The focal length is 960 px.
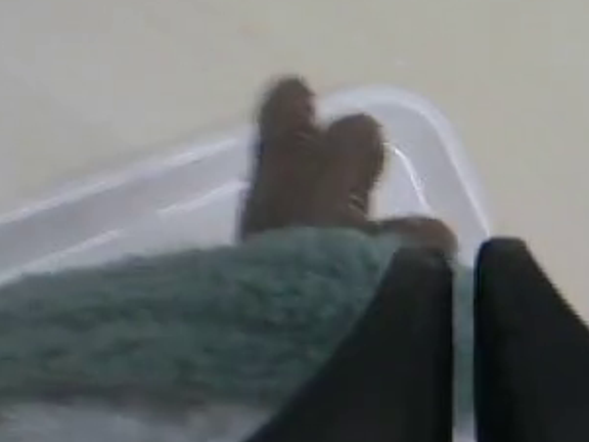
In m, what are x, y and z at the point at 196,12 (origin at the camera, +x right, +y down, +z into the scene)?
(-0.035, -0.074, 0.346)

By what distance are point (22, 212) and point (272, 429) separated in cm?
25.2

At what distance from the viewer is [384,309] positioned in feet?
0.322

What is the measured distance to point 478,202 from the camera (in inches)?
13.57

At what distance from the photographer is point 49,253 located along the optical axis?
31.3 centimetres

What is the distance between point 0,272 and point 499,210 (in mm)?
169

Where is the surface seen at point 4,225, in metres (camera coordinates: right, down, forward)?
(-0.087, 0.000, 0.314)

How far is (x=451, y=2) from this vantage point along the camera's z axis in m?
0.371

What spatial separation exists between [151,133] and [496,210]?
127 mm

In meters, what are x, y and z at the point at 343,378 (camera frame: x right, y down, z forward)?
(0.004, 0.013, 0.086)

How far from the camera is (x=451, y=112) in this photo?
0.359 meters

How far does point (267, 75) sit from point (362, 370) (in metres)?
0.268

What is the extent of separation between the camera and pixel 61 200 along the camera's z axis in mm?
319

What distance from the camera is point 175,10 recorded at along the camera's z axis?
0.344 m

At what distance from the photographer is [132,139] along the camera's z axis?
329 millimetres

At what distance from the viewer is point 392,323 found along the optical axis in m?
0.095

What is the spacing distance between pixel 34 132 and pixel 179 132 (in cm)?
4.5
